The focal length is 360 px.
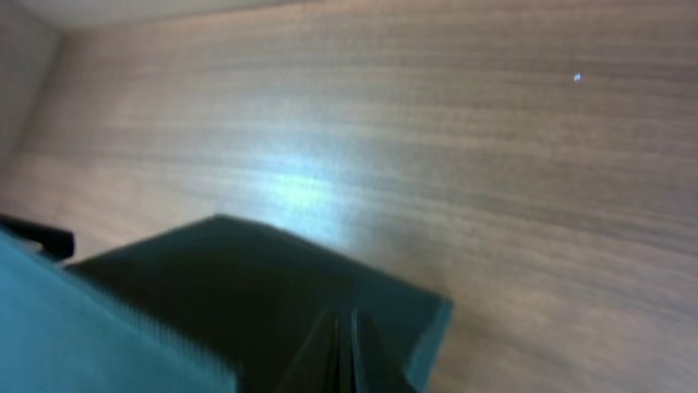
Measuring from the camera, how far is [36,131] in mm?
683

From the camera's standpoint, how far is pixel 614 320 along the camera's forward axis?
0.250m

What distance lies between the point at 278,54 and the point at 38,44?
0.628 meters

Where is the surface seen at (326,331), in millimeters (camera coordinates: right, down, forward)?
(-4, 30, 77)

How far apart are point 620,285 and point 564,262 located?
3.7 cm

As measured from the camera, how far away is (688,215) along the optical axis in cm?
24.7

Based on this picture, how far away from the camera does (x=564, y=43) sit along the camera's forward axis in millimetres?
312

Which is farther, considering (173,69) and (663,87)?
(173,69)

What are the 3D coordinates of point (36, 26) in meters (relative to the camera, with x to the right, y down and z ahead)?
(-0.632, -0.344, 0.718)

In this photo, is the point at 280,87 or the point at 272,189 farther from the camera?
the point at 280,87

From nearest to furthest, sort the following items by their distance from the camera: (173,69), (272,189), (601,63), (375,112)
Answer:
(601,63)
(375,112)
(272,189)
(173,69)

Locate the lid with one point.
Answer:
[241, 285]

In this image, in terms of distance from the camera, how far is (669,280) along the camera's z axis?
0.243 m

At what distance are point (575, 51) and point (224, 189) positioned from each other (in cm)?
39.3

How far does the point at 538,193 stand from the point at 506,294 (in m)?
0.086

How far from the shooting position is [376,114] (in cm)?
37.3

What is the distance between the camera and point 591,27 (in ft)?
1.001

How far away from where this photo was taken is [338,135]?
38.6 cm
